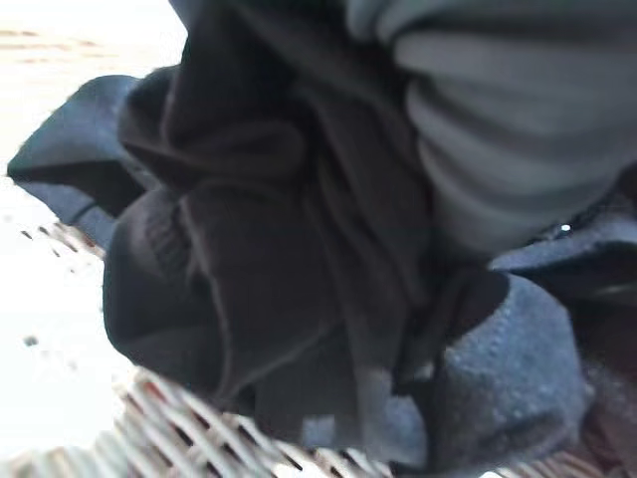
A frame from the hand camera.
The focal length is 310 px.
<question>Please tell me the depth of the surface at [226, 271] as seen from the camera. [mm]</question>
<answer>~66 mm</answer>
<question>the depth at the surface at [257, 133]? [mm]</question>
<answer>~70 mm</answer>
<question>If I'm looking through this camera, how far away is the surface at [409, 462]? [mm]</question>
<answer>~81 mm</answer>
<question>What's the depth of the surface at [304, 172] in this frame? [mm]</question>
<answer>~71 mm</answer>
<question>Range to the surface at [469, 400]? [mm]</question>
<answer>~75 mm</answer>
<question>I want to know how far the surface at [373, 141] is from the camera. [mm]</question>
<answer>~66 mm</answer>
